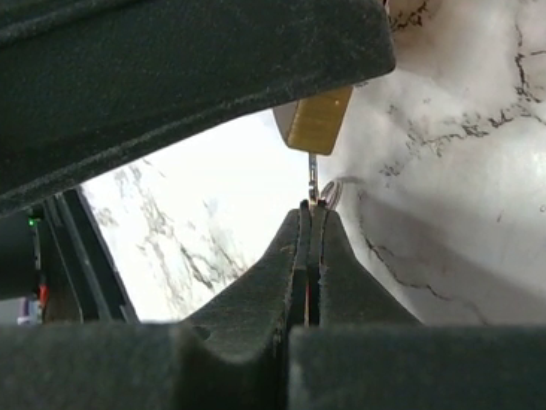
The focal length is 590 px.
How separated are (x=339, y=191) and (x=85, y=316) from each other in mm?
249

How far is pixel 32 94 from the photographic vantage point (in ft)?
0.301

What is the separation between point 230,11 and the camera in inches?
3.39

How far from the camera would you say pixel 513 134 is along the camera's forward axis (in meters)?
0.116

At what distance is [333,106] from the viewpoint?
103 mm

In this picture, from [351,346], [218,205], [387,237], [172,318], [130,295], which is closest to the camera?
[351,346]

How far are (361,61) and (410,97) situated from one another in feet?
0.172

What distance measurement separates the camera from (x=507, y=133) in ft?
0.386

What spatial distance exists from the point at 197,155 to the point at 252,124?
1.78 inches

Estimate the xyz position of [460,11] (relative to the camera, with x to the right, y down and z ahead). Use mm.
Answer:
(42, -43, 125)

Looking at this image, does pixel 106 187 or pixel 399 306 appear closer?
pixel 399 306

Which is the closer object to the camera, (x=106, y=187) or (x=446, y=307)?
(x=446, y=307)

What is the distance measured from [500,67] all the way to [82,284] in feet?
1.059

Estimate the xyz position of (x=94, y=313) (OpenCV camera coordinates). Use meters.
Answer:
(-0.105, 0.064, 0.368)

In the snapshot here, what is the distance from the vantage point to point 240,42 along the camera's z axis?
0.292ft

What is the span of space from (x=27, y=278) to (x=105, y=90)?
0.368 meters

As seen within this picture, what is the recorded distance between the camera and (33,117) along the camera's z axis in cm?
9.4

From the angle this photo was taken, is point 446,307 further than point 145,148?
Yes

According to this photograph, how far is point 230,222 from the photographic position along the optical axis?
0.222 meters

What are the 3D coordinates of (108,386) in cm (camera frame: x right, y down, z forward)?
(-0.9, 1.0, 3.4)

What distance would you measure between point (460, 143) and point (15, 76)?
8.9 cm

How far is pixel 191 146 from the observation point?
245mm

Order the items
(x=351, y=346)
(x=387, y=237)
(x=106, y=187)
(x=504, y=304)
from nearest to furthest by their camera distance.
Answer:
(x=351, y=346)
(x=504, y=304)
(x=387, y=237)
(x=106, y=187)
